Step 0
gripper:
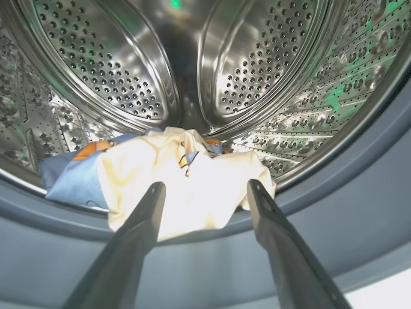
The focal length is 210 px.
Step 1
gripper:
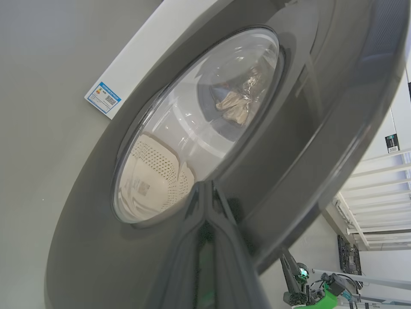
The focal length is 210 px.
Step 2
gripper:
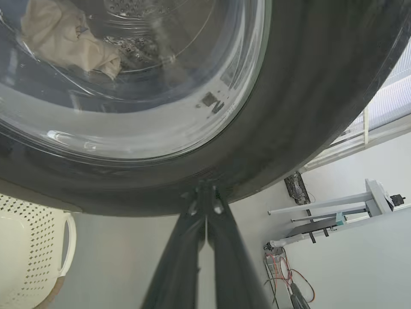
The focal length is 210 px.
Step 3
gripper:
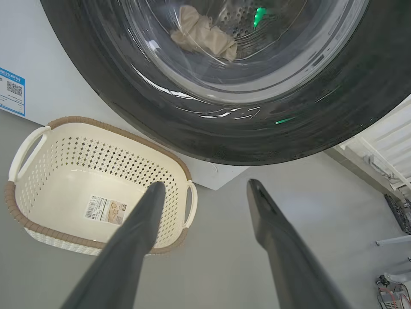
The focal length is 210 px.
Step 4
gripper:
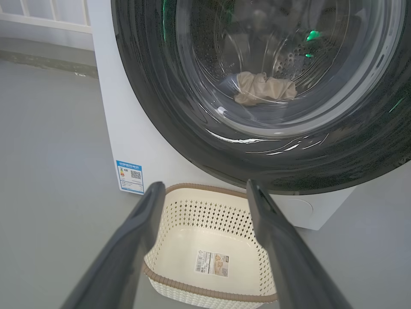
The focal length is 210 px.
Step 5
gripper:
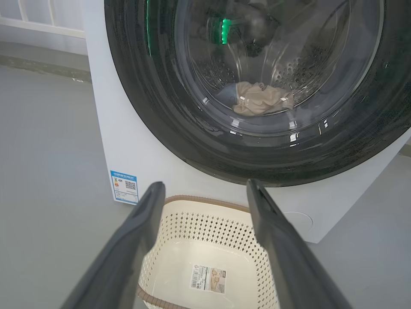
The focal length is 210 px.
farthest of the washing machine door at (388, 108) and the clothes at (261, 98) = The clothes
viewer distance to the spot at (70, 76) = 44 inches
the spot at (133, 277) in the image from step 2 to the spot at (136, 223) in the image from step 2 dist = 6 inches
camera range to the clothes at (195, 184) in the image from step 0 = 6 inches
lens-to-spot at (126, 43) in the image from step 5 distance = 12 inches
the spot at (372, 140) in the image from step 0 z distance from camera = 5 inches
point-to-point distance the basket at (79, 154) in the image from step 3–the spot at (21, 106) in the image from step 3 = 6 inches
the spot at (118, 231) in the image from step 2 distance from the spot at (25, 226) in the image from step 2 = 9 inches
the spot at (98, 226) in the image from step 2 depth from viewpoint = 23 inches
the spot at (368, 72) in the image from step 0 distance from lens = 10 inches
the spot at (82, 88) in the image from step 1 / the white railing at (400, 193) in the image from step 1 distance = 82 inches
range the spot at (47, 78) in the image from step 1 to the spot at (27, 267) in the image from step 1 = 19 inches
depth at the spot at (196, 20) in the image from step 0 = 13 inches
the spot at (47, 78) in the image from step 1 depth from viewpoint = 23 inches
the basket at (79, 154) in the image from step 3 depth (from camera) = 18 inches
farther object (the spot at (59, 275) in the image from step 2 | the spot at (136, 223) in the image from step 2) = The spot at (136, 223) in the image from step 2
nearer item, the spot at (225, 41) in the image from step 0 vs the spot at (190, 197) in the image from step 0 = The spot at (190, 197) in the image from step 0
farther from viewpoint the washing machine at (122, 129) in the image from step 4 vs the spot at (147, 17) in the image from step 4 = The washing machine at (122, 129) in the image from step 4
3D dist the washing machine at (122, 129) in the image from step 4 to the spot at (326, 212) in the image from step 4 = 22 inches
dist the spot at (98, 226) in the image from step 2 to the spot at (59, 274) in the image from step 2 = 9 inches
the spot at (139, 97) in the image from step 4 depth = 15 inches
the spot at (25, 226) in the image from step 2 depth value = 17 inches
